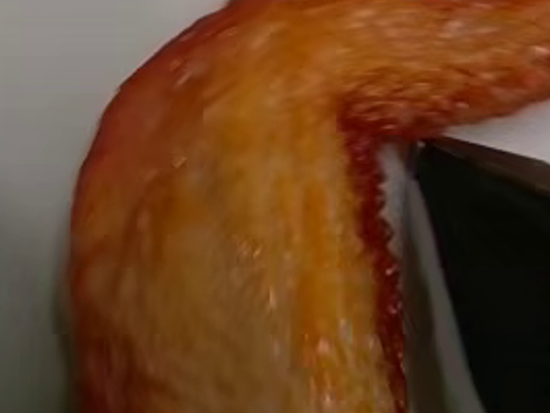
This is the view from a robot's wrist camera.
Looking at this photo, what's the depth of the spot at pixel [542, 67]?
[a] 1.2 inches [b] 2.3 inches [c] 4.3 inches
[c]

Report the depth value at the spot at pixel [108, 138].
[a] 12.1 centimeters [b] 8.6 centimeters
[b]

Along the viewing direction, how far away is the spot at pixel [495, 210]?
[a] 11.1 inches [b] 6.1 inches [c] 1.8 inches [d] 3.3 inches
[d]

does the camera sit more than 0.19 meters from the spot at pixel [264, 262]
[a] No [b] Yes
[a]

